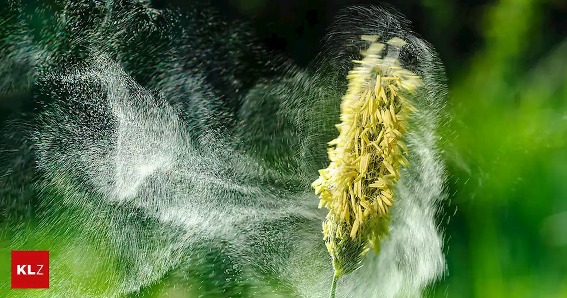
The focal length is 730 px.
| range to the grass flower spike at (366,156) | 195 millimeters |
| distance from the grass flower spike at (366,156) to the spot at pixel (250,219) | 89 millimeters |
| greater camera distance (the spot at pixel (211,208), the spot at pixel (484,92)) | the spot at pixel (211,208) |
